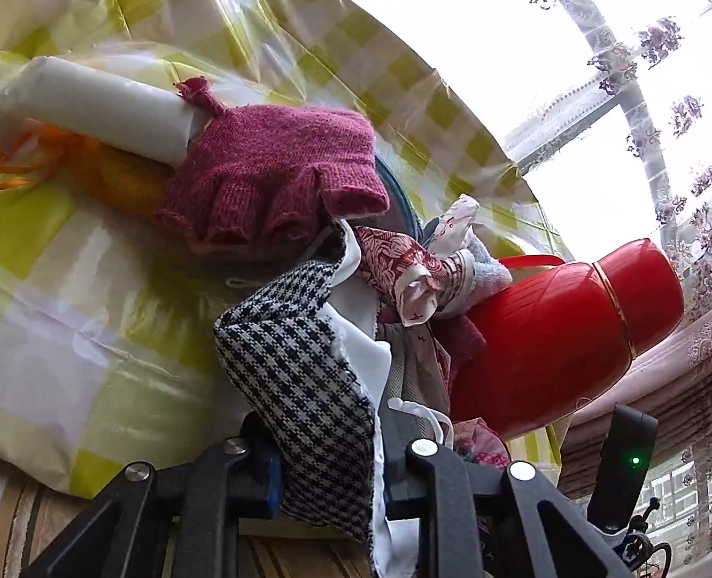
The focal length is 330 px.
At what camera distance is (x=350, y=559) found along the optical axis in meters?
0.134

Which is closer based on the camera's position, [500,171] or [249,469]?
[249,469]

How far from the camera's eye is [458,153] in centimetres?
56.9

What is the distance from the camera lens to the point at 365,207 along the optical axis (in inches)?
5.77

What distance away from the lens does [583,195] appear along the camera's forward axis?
0.690 m

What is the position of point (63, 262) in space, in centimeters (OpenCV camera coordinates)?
(-13.7, -1.4, 10.9)

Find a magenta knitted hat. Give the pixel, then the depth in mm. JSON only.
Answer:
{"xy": [273, 169], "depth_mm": 148}

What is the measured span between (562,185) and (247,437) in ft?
2.936

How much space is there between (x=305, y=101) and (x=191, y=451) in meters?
0.432

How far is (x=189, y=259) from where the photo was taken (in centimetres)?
16.5

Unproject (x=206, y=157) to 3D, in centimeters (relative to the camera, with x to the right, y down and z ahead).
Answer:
(-7.2, -6.5, 14.0)

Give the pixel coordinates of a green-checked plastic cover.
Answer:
(12, 260)

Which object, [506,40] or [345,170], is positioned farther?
[506,40]

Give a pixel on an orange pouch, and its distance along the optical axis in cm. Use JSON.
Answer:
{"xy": [119, 179], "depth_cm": 13.2}

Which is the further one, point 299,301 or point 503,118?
point 503,118

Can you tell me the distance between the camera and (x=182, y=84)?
0.460 ft

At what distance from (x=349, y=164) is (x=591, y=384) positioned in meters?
0.232

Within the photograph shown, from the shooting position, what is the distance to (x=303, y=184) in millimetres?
145

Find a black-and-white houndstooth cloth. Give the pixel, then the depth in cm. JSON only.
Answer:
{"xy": [300, 375], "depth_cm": 7.9}

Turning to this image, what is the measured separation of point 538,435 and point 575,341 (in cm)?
30.3

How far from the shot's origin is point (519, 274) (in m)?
0.304

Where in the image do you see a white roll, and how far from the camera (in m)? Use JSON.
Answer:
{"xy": [102, 103], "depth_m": 0.110}
